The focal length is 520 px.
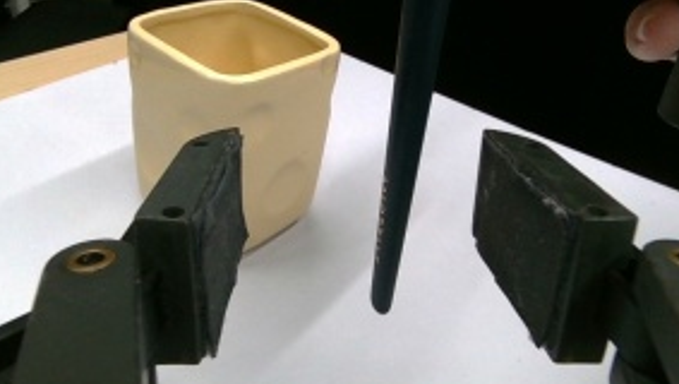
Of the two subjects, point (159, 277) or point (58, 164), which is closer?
point (159, 277)

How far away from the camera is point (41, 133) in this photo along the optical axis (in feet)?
1.127

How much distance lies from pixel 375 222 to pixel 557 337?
0.801ft

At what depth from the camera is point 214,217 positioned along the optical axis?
86 mm

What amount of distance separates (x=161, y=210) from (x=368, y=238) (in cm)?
24.4

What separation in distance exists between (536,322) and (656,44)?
0.283 feet

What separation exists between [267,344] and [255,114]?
10.8 centimetres

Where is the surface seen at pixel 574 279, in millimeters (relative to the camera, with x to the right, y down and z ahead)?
(35, 13, 79)

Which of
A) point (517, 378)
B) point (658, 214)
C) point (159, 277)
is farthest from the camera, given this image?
point (658, 214)

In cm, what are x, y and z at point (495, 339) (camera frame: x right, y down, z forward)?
(8.0, 7.5, 27.2)

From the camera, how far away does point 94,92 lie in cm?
39.1

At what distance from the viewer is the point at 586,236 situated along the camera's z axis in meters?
0.076

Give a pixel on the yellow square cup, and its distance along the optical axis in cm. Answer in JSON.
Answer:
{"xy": [231, 111], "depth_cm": 21.9}

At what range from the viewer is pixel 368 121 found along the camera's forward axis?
424 millimetres

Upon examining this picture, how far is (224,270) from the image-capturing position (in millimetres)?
92

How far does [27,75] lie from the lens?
436mm

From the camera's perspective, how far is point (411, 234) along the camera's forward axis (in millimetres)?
326

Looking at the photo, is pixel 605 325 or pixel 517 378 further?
pixel 517 378
